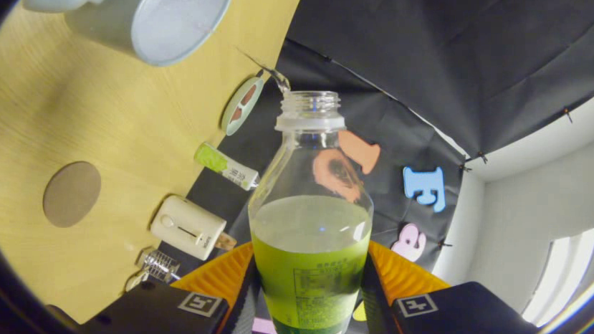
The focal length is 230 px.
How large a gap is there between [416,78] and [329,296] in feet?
3.900

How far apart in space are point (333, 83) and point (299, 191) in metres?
1.011

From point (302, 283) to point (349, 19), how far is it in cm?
108.0

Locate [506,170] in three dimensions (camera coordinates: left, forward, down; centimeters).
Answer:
(-220.0, 168.5, 12.4)

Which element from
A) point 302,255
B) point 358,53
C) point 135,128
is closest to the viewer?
point 302,255

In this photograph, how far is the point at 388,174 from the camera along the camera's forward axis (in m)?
1.055

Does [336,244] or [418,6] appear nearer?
[336,244]

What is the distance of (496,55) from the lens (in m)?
0.684

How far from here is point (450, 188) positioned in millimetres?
1214

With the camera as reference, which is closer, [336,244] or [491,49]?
[336,244]

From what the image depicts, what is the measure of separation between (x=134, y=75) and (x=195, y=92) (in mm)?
196

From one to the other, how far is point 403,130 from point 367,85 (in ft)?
1.085

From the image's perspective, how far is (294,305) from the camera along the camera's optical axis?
106 millimetres

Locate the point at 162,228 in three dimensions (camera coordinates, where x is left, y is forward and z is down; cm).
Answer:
(33.5, 48.3, 18.3)

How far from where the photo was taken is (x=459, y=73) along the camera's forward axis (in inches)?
33.92

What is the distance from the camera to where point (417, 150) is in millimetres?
1131

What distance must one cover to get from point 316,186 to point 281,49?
1.038 m

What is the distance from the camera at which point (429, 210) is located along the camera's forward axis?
1135 mm

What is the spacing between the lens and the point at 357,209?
0.331 ft

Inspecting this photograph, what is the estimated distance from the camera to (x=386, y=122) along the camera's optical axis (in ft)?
3.517

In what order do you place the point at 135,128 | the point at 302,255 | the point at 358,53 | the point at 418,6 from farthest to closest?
the point at 358,53
the point at 418,6
the point at 135,128
the point at 302,255

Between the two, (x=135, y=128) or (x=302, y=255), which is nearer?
(x=302, y=255)

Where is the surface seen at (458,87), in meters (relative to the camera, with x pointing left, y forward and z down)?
(-0.854, 0.927, -0.467)
